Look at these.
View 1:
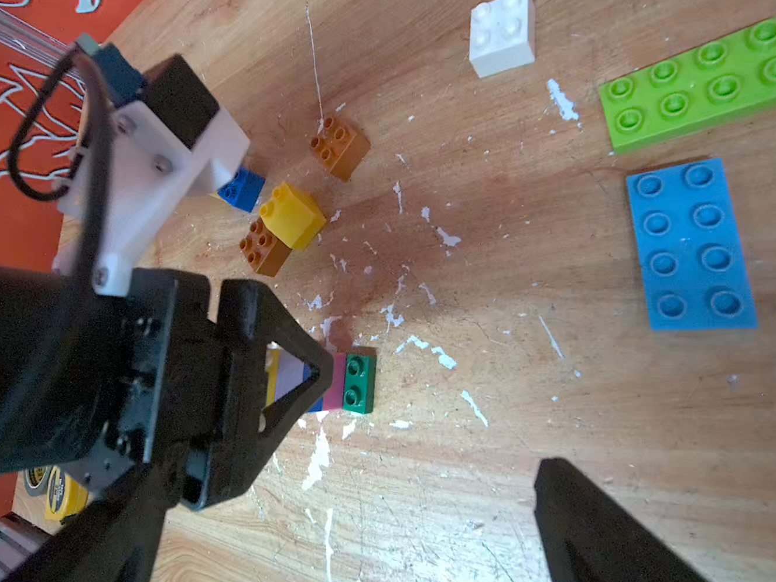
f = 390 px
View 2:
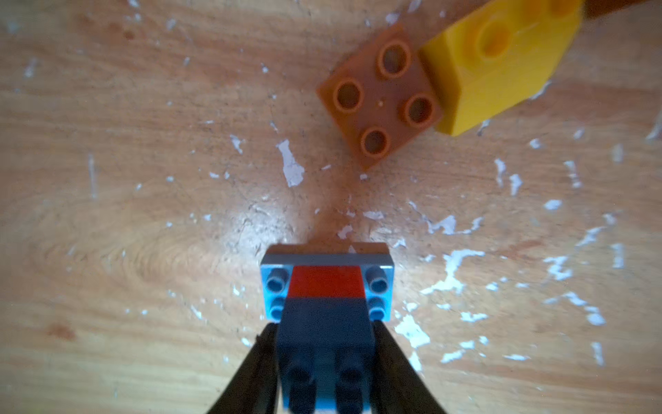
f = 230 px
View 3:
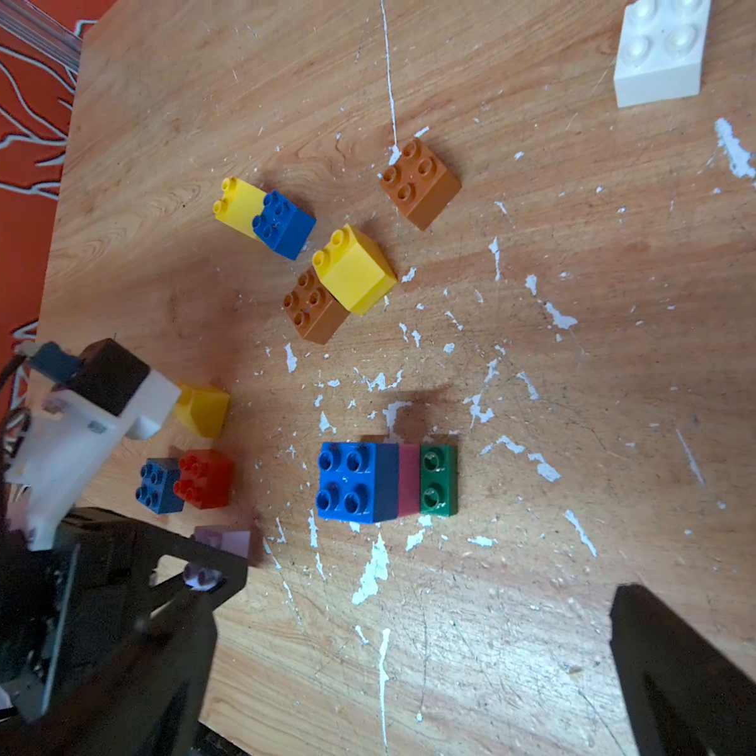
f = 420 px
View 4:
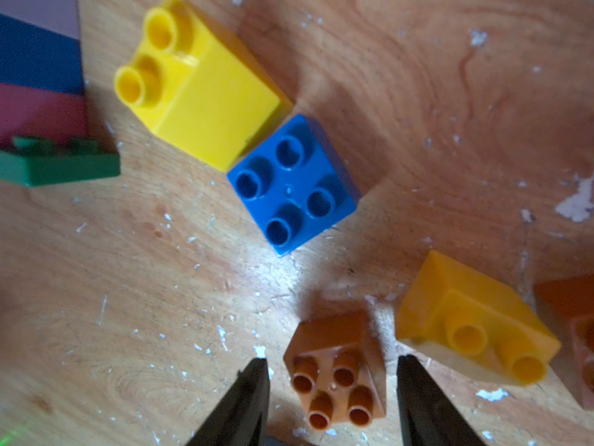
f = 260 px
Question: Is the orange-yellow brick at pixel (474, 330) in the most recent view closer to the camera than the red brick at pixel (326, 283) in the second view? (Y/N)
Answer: Y

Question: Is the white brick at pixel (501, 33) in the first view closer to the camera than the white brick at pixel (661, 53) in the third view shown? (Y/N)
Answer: N

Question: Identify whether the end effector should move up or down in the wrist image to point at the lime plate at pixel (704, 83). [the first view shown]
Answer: up

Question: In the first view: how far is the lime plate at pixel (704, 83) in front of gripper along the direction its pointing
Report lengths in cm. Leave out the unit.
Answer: 12.0

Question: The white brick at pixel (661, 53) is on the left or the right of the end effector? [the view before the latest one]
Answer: right

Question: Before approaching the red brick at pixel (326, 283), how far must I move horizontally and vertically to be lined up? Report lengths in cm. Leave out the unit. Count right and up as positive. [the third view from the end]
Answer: [0.0, 1.5]

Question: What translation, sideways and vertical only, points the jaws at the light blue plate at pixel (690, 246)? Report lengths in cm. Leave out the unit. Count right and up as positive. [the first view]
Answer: [13.8, 2.0]

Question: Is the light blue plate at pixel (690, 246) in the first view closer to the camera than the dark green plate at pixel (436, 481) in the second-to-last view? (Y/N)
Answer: Y

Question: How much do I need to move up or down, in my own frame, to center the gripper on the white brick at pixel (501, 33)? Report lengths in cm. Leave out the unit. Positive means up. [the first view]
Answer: 9.4

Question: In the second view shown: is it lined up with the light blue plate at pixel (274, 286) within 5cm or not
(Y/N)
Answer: Y

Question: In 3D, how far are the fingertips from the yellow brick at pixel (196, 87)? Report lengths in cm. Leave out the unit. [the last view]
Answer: 9.7

